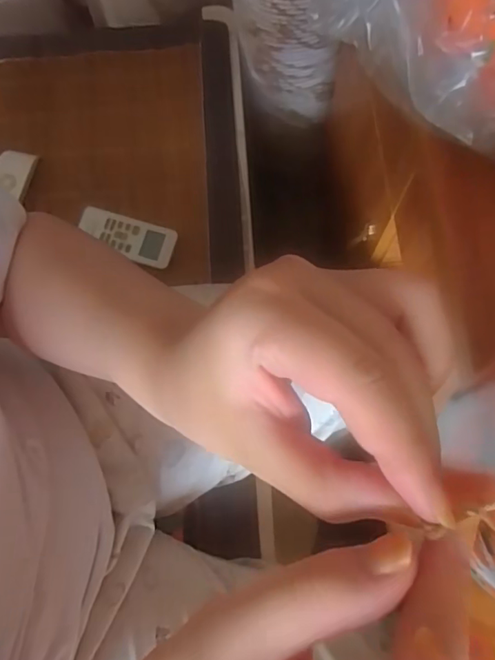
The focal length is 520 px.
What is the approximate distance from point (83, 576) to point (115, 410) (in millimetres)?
133

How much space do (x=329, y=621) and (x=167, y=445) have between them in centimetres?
34.5

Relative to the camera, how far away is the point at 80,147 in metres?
0.71

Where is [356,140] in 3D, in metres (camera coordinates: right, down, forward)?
(0.186, -0.326, 0.860)

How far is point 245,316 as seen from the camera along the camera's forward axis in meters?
0.16

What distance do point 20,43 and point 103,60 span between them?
141 mm

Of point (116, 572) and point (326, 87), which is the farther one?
point (326, 87)

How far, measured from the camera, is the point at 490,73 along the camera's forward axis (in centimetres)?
25.7

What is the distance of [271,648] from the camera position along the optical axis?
151mm

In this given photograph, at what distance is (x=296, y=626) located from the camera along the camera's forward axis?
0.489ft

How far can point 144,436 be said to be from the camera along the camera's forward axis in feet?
1.56

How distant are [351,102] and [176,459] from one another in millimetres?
617

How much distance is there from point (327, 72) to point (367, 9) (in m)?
0.49

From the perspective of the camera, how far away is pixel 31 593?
0.35m

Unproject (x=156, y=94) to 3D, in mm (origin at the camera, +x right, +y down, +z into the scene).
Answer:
(-131, -342, 727)

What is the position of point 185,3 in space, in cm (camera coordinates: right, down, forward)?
(-9.7, -51.8, 78.7)

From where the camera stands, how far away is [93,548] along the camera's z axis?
0.41 m

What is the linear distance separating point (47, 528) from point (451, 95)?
0.38 meters

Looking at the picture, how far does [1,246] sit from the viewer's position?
31.9cm
